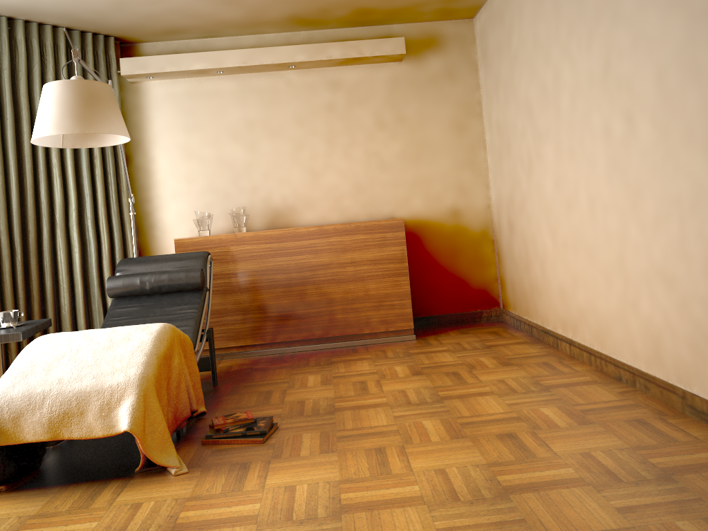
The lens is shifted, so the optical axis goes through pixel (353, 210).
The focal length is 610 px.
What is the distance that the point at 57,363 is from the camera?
97.1 inches

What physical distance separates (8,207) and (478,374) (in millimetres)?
3184

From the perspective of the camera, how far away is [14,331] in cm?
291

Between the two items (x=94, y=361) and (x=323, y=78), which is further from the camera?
(x=323, y=78)

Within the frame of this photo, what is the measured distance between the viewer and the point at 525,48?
3.89 metres

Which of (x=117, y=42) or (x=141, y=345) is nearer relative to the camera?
(x=141, y=345)

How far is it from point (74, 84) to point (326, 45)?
2.25 m

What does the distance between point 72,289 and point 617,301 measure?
3.57 metres

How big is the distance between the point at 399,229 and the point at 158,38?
2.40 metres

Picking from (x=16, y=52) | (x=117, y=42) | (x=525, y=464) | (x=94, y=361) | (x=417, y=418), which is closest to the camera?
(x=525, y=464)

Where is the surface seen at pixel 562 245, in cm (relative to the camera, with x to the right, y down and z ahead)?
(122, 20, 359)

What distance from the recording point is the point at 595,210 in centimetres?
311

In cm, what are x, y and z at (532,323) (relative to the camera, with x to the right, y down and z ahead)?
(123, 78, 423)

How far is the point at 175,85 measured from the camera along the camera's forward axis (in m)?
4.87

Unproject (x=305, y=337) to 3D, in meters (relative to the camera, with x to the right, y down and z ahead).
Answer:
(-0.35, 0.92, 4.42)

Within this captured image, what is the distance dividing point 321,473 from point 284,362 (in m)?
1.95

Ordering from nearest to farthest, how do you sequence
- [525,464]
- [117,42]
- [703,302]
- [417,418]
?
[525,464], [703,302], [417,418], [117,42]

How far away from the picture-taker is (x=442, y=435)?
2459 millimetres

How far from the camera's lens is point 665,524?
1.64 metres

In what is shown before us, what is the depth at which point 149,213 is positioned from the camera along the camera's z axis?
190 inches

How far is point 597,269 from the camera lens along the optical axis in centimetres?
315

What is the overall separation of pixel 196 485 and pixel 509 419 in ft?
4.23

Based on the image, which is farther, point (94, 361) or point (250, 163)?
point (250, 163)
